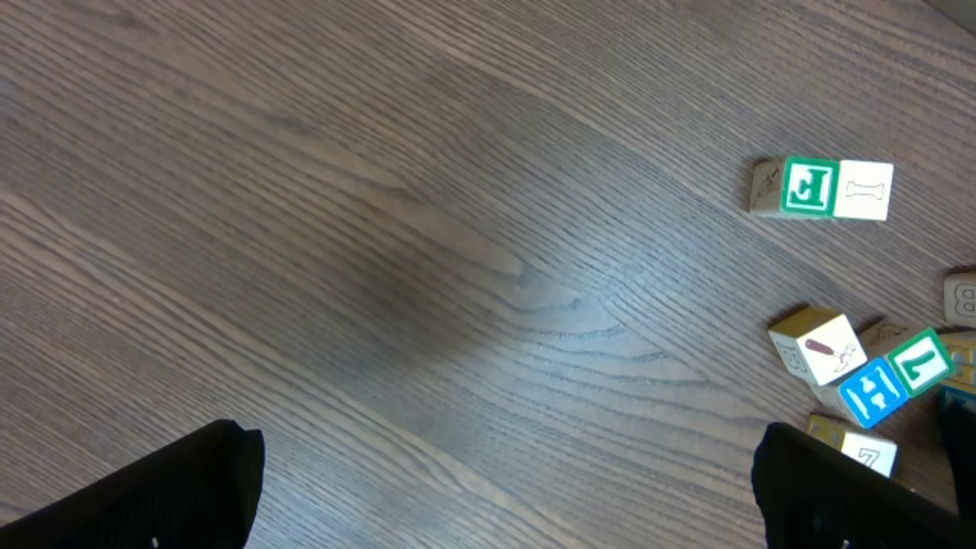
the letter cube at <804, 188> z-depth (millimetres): 263
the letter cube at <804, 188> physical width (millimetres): 30
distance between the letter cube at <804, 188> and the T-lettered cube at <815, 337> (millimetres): 82
